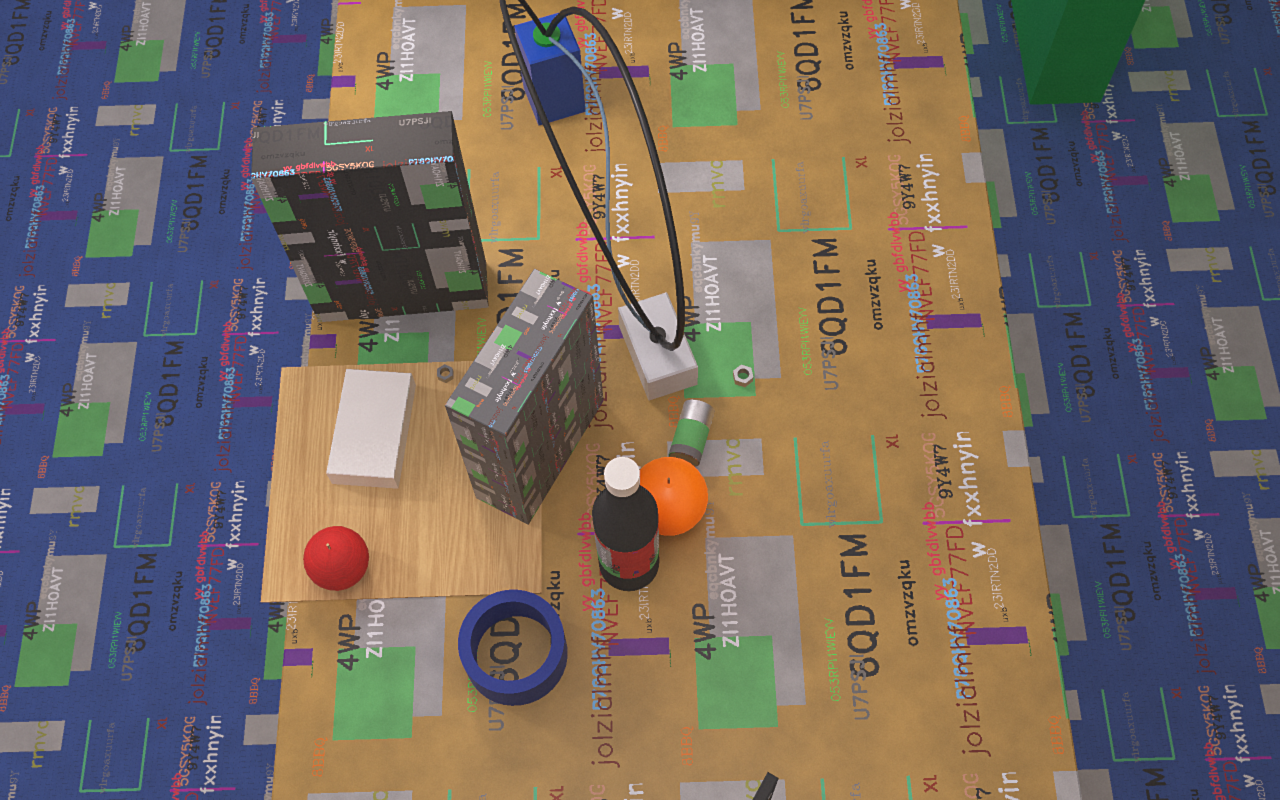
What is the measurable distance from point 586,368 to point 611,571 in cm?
19.6

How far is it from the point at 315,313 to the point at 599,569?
416mm

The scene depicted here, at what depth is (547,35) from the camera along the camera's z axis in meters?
1.544

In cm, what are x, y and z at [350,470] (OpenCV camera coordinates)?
(-29.0, 7.1, 142.7)

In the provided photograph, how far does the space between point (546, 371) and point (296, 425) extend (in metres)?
0.359

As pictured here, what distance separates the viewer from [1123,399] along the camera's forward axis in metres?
2.436

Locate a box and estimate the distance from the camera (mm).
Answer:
(373, 214), 1359 mm

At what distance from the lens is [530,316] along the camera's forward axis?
1.278 metres

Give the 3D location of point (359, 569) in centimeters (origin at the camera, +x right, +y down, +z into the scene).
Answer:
(-27.1, 16.3, 137.3)

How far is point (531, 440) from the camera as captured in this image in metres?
1.308

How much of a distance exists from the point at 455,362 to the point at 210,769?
3.382 feet

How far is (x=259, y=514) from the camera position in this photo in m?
2.377

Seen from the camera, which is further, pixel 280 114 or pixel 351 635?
pixel 280 114

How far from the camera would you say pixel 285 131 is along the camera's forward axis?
4.299 ft

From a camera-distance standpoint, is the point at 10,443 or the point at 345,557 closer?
the point at 345,557

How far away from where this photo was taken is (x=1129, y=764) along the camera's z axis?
7.128 ft

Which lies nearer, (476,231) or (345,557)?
(345,557)

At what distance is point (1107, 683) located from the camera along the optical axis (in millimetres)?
2227
